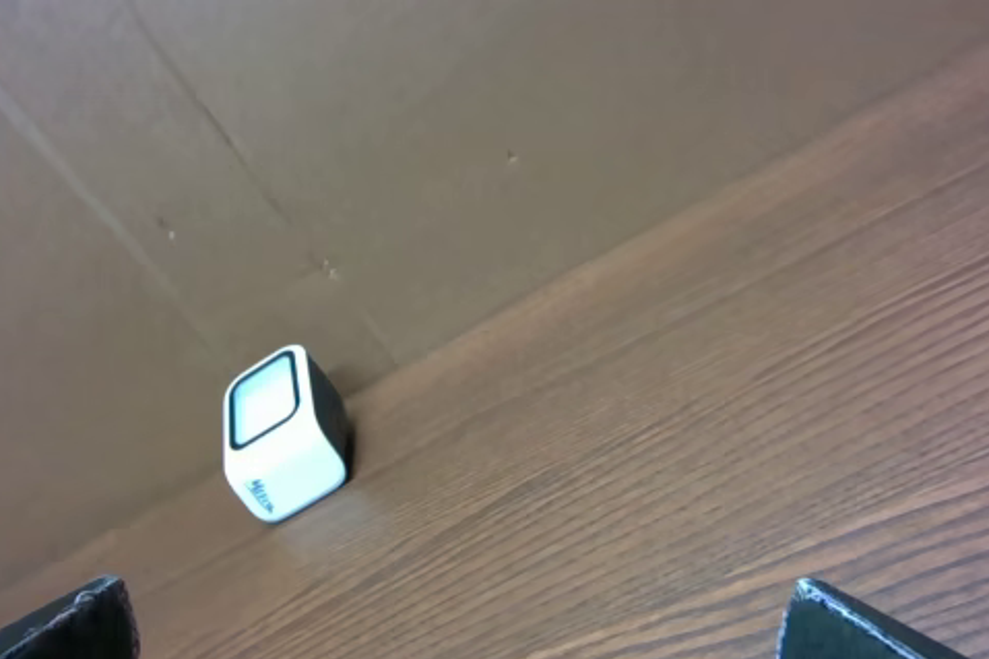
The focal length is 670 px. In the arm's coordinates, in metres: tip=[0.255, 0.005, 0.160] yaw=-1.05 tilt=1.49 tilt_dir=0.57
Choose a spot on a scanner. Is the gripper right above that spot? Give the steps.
Scanner: at (285, 432)
Spot straight below the gripper: below the picture
Error right in the picture ≈ -0.231 m
Error up in the picture ≈ 0.359 m
Picture right, in the arm's axes = (cos(yaw), sin(yaw)) = (cos(-1.05), sin(-1.05)) = (0.498, -0.867)
Picture up, in the arm's axes = (-sin(yaw), cos(yaw)) = (0.867, 0.498)
Move = error right × picture right + error up × picture up = -0.231 × (0.498, -0.867) + 0.359 × (0.867, 0.498) = (0.196, 0.379) m
New position = tip + move = (0.255, 0.005) + (0.196, 0.379) = (0.451, 0.384) m
Distance to move = √(0.196² + 0.379²) = 0.427 m
Lined up (within 0.02 m)? 0.427 ≥ 0.02, so no
